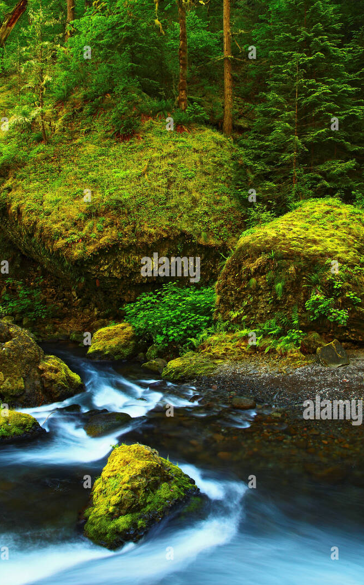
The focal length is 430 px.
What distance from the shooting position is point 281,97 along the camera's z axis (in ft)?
39.3

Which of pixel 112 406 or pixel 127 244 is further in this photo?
pixel 127 244

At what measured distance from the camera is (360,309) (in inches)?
330

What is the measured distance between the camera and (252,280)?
912 centimetres

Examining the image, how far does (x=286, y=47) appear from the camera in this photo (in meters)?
13.3

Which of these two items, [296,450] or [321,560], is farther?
[296,450]

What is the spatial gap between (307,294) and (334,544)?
4.94 metres

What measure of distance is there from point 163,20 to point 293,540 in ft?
55.4

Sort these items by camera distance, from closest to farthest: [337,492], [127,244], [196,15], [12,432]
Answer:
[337,492]
[12,432]
[127,244]
[196,15]

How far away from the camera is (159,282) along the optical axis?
1124cm

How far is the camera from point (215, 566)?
449cm

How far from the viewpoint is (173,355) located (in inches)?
382

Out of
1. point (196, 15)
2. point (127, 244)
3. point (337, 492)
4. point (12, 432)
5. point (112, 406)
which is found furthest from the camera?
point (196, 15)

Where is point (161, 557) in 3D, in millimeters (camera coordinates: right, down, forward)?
(-214, 2724, 4401)

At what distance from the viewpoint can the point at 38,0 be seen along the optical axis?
1610 centimetres

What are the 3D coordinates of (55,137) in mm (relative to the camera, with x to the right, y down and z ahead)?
(-4181, -5107, 14033)

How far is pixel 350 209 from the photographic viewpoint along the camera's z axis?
34.4 feet

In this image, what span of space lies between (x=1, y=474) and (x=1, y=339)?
9.76ft

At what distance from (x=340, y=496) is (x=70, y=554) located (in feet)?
10.1

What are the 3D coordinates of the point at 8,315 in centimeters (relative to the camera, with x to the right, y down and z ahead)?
(-516, 67, 1262)

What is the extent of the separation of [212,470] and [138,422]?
185 cm

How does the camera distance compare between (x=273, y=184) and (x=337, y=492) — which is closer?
(x=337, y=492)

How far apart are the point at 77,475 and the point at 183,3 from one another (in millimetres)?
14543
